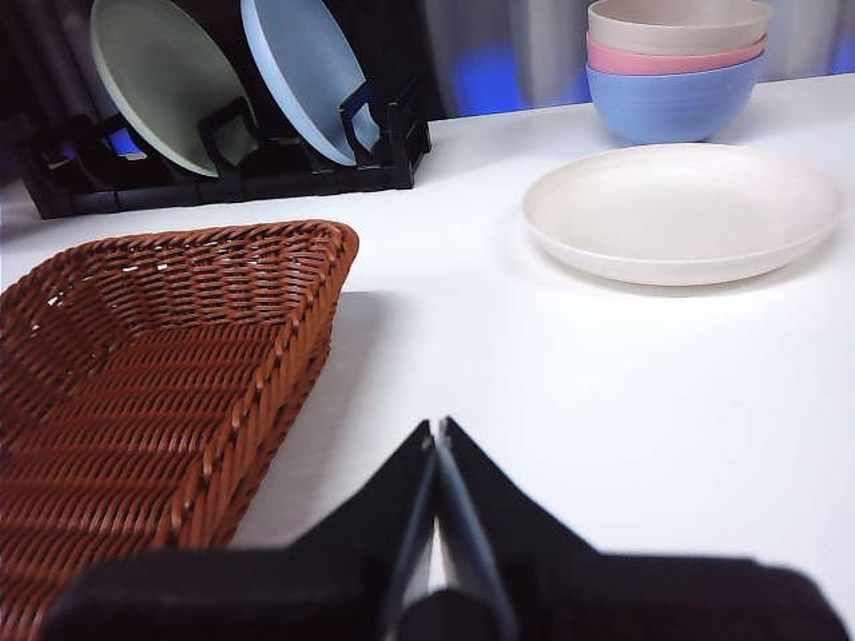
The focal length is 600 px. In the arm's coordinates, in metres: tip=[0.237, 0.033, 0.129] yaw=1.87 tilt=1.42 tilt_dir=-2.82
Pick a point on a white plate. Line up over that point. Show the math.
White plate: pixel (681, 211)
Spot straight below the gripper: below the picture
Error right in the picture: about 0.166 m
Error up in the picture: about 0.319 m
Picture right, in the arm's axes = (cos(yaw), sin(yaw)) = (cos(1.87), sin(1.87)) = (-0.295, 0.956)
Picture up, in the arm's axes = (-sin(yaw), cos(yaw)) = (-0.956, -0.295)
Move = error right * picture right + error up * picture up = 0.166 * (-0.295, 0.956) + 0.319 * (-0.956, -0.295) = (-0.354, 0.065) m
Target = tip + move = (0.237, 0.033) + (-0.354, 0.065) = (-0.117, 0.098) m
Length of the move = sqrt((-0.354)^2 + 0.065^2) = 0.360 m
Lined up before the move (within 0.02 m)? 0.360 >= 0.02, so no
